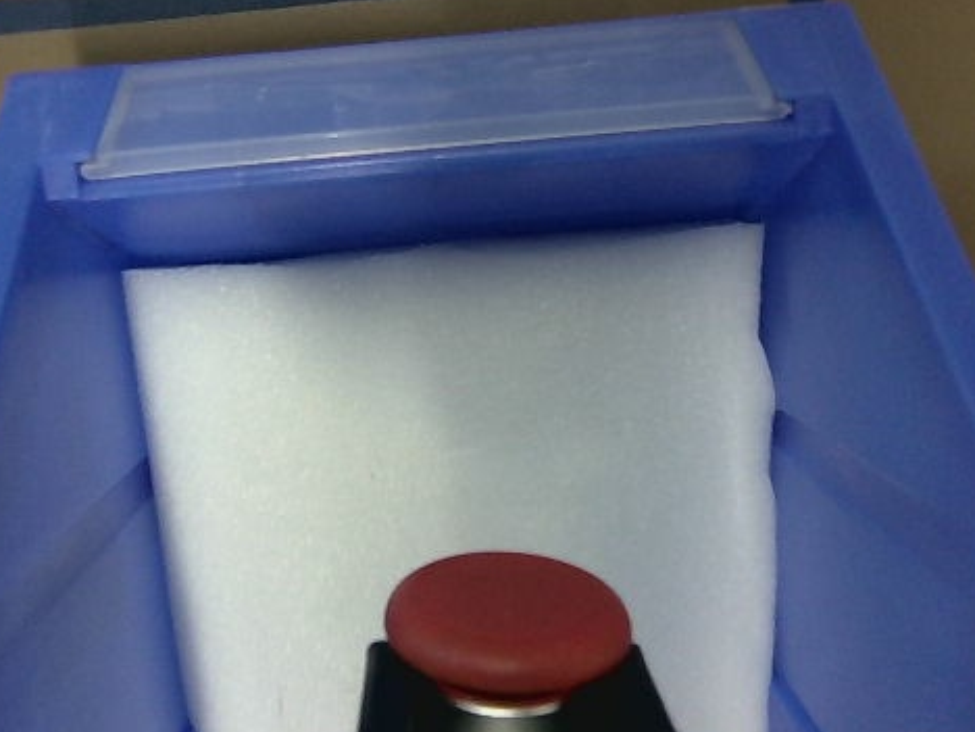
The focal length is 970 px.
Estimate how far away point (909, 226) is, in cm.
18.8
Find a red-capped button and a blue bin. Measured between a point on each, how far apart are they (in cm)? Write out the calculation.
Red-capped button: at (505, 628), depth ~ 14.2 cm
Blue bin: at (926, 499), depth ~ 18.3 cm
Offset across the image ~ 8.4 cm
Depth offset = 18.3 - 14.2 = 4.1 cm
Total distance = sqrt(offset across the image**2 + depth offset**2) = sqrt(8.4**2 + 4.1**2) = 9.3 cm
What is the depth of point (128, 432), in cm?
25.2
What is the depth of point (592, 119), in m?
0.215
